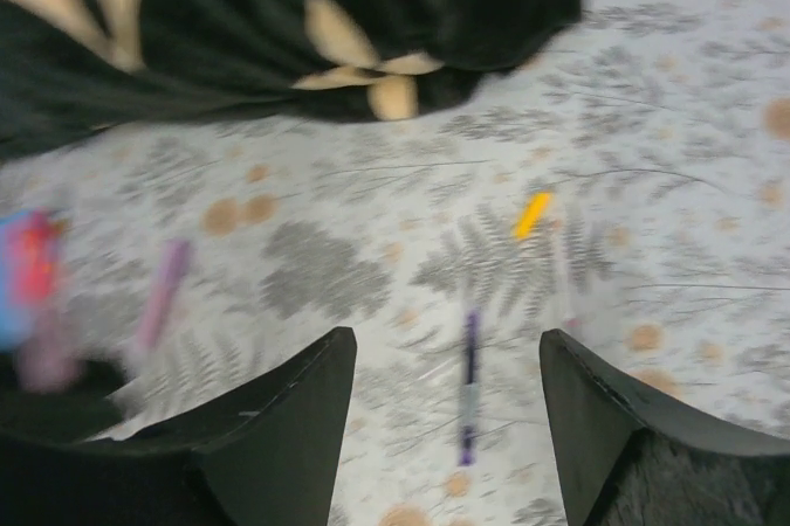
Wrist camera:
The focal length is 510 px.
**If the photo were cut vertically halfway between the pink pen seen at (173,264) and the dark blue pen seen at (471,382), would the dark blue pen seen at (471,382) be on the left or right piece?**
right

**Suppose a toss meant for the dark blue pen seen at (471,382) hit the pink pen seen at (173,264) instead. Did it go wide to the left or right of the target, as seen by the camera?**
left

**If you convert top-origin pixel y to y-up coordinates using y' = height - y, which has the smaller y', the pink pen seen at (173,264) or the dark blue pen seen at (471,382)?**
the dark blue pen

